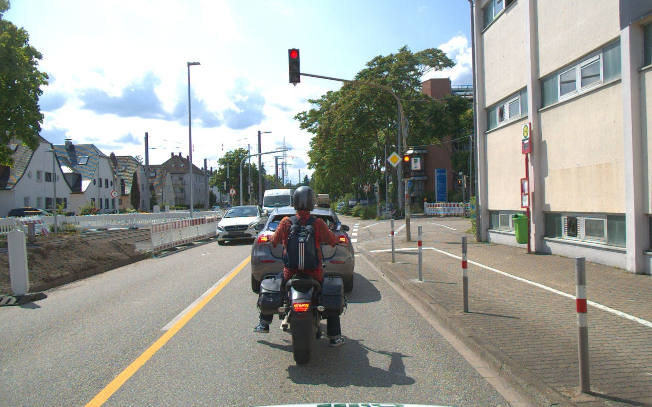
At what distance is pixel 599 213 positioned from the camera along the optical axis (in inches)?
449

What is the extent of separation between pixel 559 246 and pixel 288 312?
10.1 m

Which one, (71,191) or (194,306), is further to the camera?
(71,191)

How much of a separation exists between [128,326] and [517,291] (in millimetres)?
5645

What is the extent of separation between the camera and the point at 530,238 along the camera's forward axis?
46.3 ft

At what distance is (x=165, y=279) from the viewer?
11.5 meters

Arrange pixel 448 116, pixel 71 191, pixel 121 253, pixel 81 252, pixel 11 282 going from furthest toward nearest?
pixel 71 191, pixel 448 116, pixel 121 253, pixel 81 252, pixel 11 282

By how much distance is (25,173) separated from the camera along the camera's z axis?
56844 mm

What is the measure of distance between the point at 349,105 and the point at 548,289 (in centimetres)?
4342

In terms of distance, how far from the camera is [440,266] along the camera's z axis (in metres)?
12.2

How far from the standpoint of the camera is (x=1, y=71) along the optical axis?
21.5 m

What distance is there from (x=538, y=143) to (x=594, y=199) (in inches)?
115

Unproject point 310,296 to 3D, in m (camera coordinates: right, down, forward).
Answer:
(-0.19, 0.86, 5.15)

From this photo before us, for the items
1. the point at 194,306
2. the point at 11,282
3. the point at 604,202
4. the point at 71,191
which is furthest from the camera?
the point at 71,191

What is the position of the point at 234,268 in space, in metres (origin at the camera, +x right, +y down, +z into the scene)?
(-2.28, 1.54, 12.94)

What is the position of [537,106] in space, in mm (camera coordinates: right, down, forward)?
(5295, -2305, 14090)

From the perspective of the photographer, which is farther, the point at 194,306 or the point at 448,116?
the point at 448,116

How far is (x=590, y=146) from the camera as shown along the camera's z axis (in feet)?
38.2

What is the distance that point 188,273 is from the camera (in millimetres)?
12520

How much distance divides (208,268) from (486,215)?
9.69 m

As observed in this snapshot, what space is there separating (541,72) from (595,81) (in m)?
2.51

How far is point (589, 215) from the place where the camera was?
1185 cm

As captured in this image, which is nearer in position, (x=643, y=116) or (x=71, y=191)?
(x=643, y=116)
